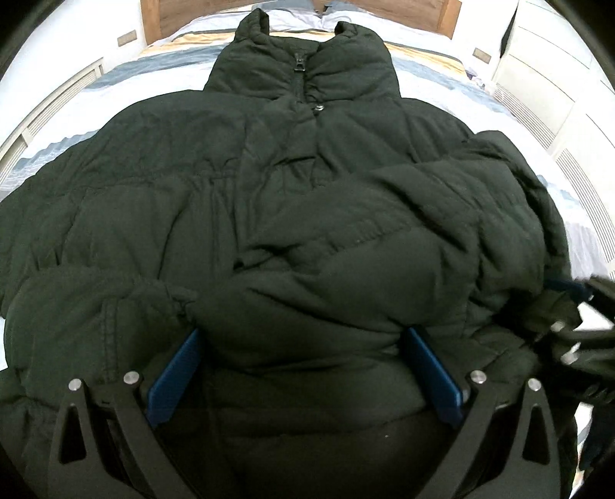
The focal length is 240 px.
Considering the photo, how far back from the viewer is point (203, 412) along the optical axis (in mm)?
71

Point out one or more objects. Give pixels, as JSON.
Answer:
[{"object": "dark green puffer jacket", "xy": [291, 214]}, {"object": "wooden headboard", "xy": [423, 12]}]

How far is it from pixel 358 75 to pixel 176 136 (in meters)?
0.210

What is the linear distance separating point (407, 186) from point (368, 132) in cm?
11.3

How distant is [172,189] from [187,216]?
29 mm

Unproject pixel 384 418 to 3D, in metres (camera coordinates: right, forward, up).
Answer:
(0.028, 0.067, -0.057)

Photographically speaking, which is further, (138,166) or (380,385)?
(138,166)

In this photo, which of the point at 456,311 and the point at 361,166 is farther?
the point at 361,166

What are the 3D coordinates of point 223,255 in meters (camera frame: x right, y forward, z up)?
(-0.043, 0.121, 0.001)

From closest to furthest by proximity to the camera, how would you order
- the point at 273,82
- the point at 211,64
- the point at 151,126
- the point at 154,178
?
the point at 154,178
the point at 151,126
the point at 273,82
the point at 211,64

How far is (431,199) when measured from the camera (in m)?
0.087

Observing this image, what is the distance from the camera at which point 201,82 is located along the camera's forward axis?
0.994 ft

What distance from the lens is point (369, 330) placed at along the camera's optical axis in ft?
0.288

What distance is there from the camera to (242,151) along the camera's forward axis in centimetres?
15.7

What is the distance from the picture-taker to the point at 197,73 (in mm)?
334

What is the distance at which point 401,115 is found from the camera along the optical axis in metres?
0.176

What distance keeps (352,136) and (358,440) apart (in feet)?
0.647

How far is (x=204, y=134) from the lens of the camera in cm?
16.2
